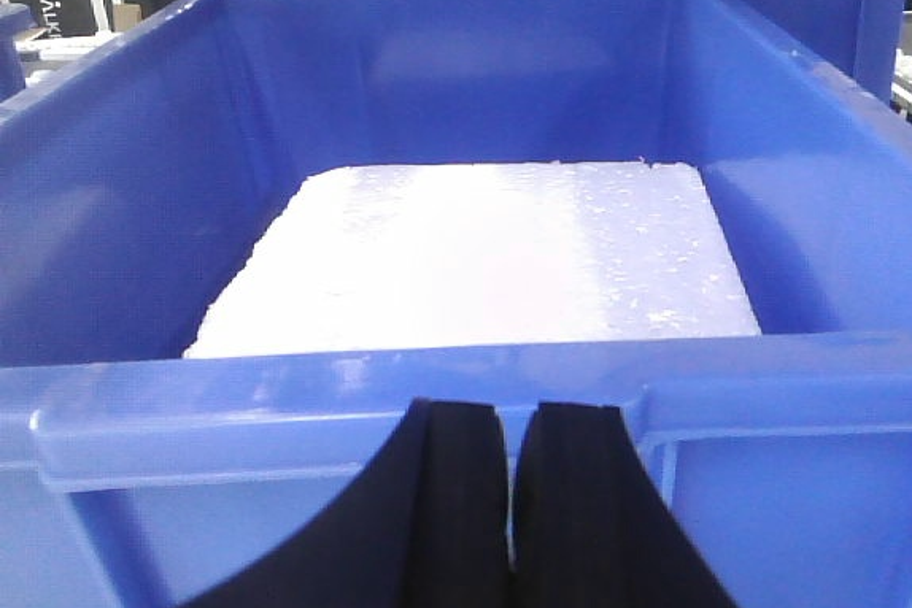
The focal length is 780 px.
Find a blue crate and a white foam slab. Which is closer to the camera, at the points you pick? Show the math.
Blue crate: at (479, 81), depth ≈ 58.8 cm
White foam slab: at (479, 256), depth ≈ 39.2 cm
Compare the depths: 39.2 < 58.8
Closer to the camera: white foam slab
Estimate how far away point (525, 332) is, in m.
0.334
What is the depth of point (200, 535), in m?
0.185
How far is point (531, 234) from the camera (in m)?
0.410
